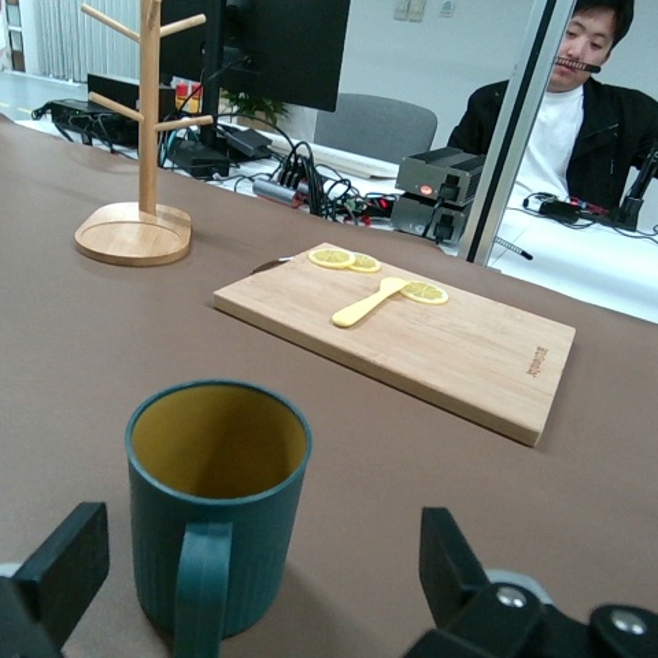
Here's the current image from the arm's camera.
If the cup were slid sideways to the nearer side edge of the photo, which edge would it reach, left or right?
Left
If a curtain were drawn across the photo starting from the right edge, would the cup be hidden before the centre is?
No
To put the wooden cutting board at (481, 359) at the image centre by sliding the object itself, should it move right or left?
Left
